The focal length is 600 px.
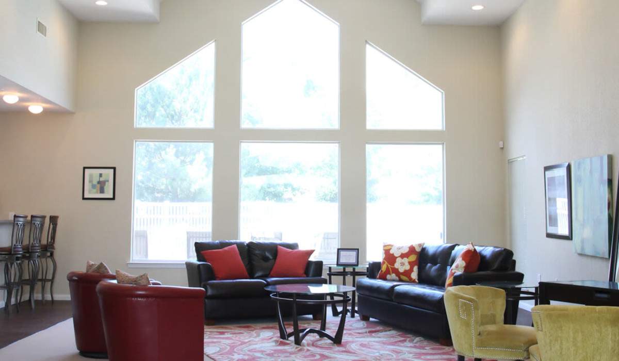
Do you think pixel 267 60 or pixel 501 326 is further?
pixel 267 60

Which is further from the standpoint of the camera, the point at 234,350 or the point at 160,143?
the point at 160,143

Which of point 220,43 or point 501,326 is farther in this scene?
point 220,43

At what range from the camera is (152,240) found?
8.10 metres

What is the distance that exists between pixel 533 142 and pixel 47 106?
20.0 ft

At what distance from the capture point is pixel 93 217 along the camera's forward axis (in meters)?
8.08

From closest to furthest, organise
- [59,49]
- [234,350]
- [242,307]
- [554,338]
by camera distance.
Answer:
[554,338]
[234,350]
[242,307]
[59,49]

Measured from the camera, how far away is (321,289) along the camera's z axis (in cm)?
559

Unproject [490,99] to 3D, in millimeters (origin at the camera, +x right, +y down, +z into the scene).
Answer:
(2523, -1123, 8328)

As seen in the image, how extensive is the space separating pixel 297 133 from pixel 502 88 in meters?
2.90

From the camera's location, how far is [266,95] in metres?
8.34

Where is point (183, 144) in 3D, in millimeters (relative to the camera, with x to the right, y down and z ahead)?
(-1730, -492, 8211)

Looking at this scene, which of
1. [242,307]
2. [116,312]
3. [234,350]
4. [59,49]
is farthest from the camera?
[59,49]

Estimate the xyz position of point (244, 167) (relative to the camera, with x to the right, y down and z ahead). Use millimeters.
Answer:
(-895, -180, 8211)

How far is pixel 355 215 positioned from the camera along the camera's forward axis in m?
8.14

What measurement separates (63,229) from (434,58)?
5592mm

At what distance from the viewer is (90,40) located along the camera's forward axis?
823cm

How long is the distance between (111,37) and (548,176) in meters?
5.95

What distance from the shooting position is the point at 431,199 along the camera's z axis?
27.1 feet

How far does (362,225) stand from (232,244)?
1.96m

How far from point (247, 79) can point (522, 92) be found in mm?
3644

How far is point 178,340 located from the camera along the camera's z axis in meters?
3.90

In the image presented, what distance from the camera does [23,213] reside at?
8.05 meters
